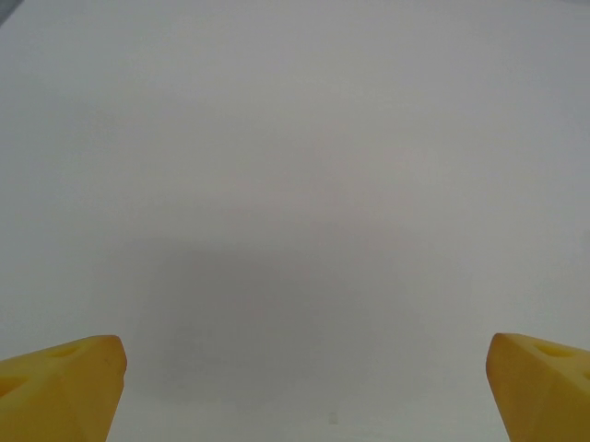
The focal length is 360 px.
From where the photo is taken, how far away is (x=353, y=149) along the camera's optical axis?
26.1cm

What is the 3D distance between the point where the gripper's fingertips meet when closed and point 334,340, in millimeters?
105

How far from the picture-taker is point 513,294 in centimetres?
21.9

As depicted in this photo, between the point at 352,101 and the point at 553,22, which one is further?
the point at 553,22

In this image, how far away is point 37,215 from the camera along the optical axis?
205 millimetres

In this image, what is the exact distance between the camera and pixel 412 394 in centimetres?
18.3

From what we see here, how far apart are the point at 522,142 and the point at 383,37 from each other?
15.4 centimetres

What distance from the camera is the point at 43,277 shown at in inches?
7.42

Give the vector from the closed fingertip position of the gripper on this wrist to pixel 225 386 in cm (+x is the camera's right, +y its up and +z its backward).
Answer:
(-3.4, -4.6, -8.1)

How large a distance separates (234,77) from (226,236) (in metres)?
0.14

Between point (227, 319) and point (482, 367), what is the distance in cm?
14.1

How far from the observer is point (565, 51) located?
0.36m

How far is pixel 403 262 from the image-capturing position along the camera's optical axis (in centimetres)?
22.0

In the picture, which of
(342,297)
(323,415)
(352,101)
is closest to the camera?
(323,415)

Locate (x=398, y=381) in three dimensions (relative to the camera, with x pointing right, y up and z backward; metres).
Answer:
(0.055, -0.083, -0.186)

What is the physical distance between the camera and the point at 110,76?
26.6 cm

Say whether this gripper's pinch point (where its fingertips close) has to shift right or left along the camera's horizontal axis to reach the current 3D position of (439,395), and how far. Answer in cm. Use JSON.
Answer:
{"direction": "right", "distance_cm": 7.4}

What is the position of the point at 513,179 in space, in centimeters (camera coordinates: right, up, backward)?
(16.5, 3.1, -26.7)

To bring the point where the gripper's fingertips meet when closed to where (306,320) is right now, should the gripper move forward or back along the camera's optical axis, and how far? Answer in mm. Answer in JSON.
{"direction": "forward", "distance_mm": 102}

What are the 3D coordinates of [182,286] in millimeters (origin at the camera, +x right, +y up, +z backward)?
(-60, -36, -196)

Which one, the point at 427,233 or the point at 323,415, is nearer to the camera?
the point at 323,415

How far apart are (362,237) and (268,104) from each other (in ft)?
0.41

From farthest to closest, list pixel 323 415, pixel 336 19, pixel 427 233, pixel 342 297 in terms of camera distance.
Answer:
pixel 336 19, pixel 427 233, pixel 342 297, pixel 323 415

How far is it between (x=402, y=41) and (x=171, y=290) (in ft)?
0.98

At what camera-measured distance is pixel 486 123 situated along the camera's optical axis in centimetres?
29.3

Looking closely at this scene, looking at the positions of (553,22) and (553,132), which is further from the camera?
(553,22)

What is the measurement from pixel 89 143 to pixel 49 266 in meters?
0.09
